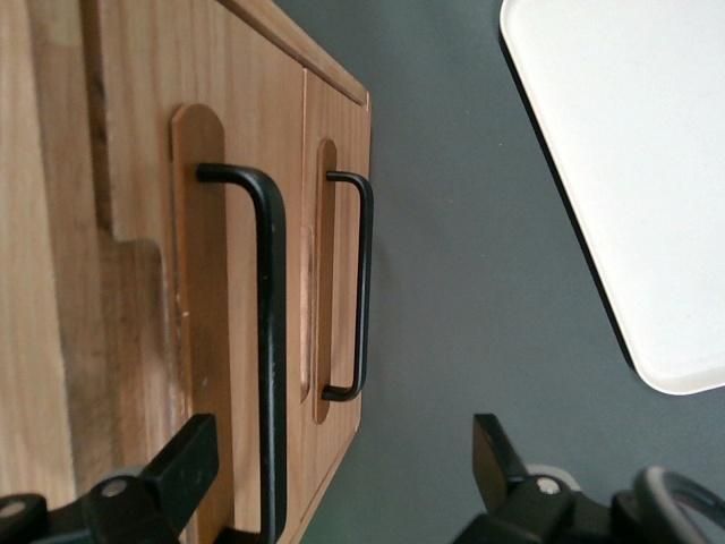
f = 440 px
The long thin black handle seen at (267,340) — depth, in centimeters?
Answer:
around 16.1 cm
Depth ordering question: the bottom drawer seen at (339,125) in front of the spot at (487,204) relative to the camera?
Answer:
yep
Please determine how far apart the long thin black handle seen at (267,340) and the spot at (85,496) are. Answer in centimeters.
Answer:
around 7.3 cm
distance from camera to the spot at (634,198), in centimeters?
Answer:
around 36.8 cm
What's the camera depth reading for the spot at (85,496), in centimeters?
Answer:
around 9.7 cm
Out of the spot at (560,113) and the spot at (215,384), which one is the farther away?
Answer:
the spot at (560,113)
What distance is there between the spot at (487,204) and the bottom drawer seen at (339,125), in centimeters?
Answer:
around 16.1 cm
